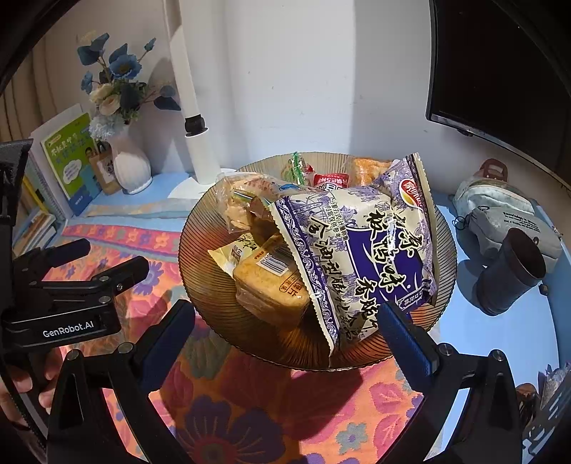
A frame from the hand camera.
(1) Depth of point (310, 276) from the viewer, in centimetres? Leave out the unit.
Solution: 13.6
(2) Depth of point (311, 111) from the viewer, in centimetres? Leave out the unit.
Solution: 31.0
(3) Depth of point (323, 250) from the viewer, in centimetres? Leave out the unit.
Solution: 12.7
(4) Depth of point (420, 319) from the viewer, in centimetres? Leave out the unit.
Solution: 14.0
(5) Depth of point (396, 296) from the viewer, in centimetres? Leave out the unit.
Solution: 12.3
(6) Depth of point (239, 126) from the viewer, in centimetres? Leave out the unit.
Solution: 36.1
